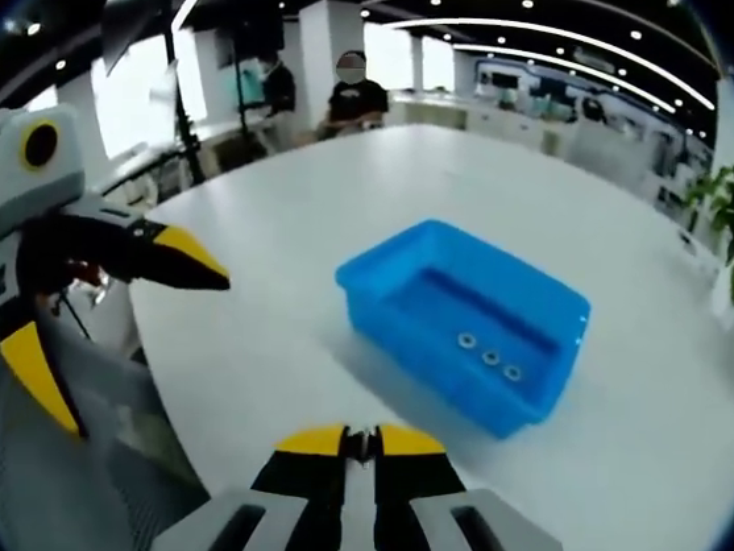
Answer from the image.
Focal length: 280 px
Q1. Can you measure the surface at (480, 71) to the surface at (303, 489)?
(a) 4246 mm (b) 6722 mm (c) 2681 mm
A1. b

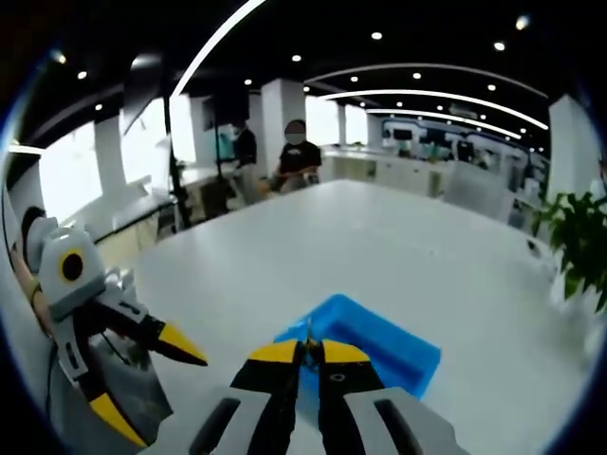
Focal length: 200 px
Q2. Can you measure the surface at (331, 127) to the surface at (296, 141)?
(a) 3715 mm (b) 1179 mm (c) 2534 mm (d) 1729 mm
A2. a

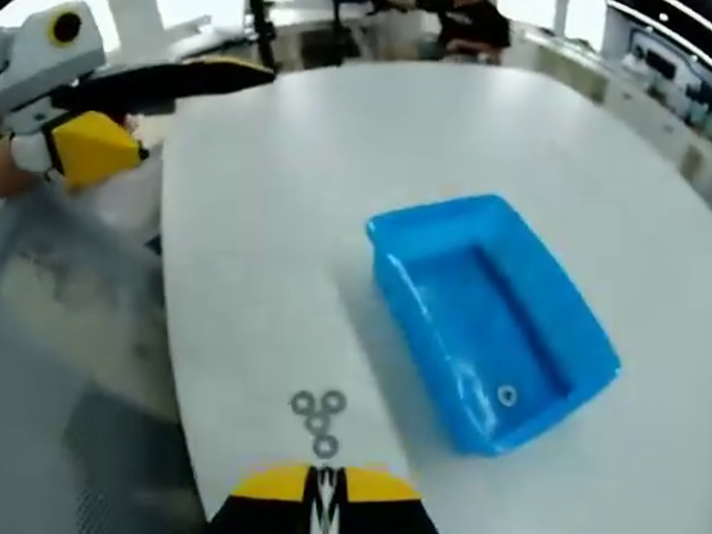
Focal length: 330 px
Q3. Can you measure the surface at (573, 175) to the surface at (299, 115)?
(a) 796 mm (b) 1493 mm (c) 425 mm
A3. c

